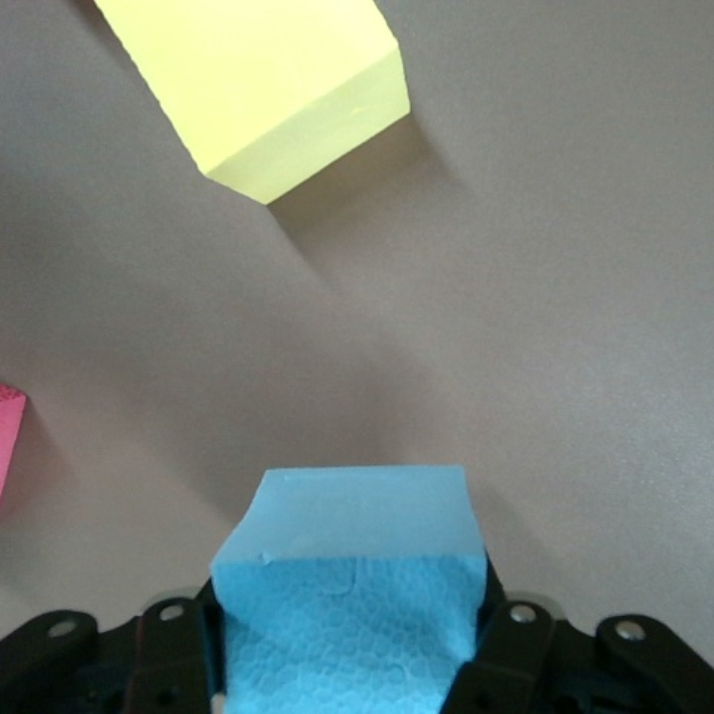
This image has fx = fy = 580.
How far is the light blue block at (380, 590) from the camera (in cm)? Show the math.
Actual size: about 5.5 cm
Edges: (216, 590), (484, 590)
Size in the image = 484 - 216 = 268 px
Distance = focal length * actual size / size in the image = 580 * 5.5 / 268 = 11.9 cm
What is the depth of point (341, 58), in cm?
14.5
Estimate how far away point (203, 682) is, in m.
0.087
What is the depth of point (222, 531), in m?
0.230
